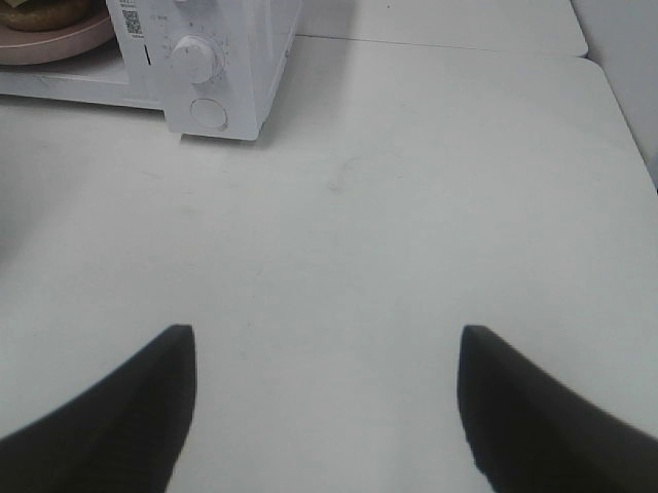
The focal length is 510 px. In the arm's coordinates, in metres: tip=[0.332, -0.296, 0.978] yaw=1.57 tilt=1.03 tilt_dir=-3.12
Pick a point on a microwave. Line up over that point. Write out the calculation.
Microwave: at (231, 62)
Where the gripper would land: below the image
Error right in the image ≈ -0.086 m
Error up in the image ≈ 0.349 m
Image right, in the arm's axes = (cos(yaw), sin(yaw)) = (cos(1.57), sin(1.57)) = (0.001, 1.000)
Image up, in the arm's axes = (-sin(yaw), cos(yaw)) = (-1.000, 0.001)
Move = error right × image right + error up × image up = -0.086 × (0.001, 1.000) + 0.349 × (-1.000, 0.001) = (-0.349, -0.086) m
Goal = tip + move = (0.332, -0.296) + (-0.349, -0.086) = (-0.017, -0.382) m
Length of the move = √((-0.349)² + (-0.086)²) = 0.359 m
Lined up already (within 0.02 m)? 0.359 ≥ 0.02, so no
